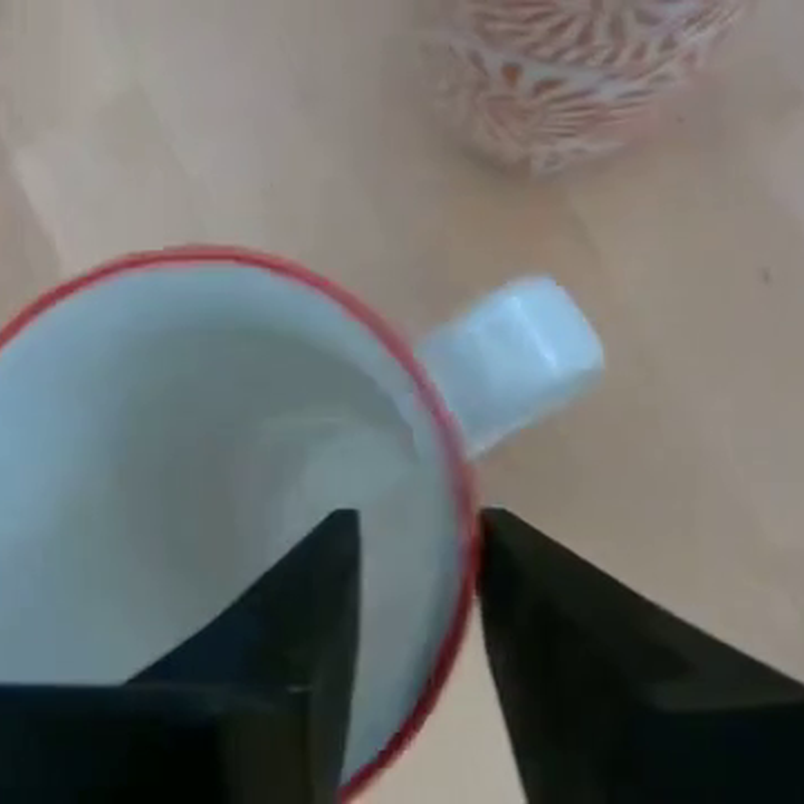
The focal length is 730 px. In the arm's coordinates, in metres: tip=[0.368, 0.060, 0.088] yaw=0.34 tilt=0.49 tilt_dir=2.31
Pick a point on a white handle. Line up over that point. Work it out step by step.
White handle: at (548, 367)
Where the gripper would land: (454, 510)
Error right in the image ≈ 0.021 m
Error up in the image ≈ 0.026 m
Image right, in the arm's axes = (cos(yaw), sin(yaw)) = (cos(0.34), sin(0.34)) = (0.943, 0.333)
Image up, in the arm's axes = (-sin(yaw), cos(yaw)) = (-0.333, 0.943)
Move = error right × image right + error up × image up = 0.021 × (0.943, 0.333) + 0.026 × (-0.333, 0.943) = (0.011, 0.032) m
Goal = tip + move = (0.368, 0.060) + (0.011, 0.032) = (0.379, 0.092) m
Length of the move = √(0.011² + 0.032²) = 0.034 m
Lined up already (within 0.02 m)? 0.034 ≥ 0.02, so no
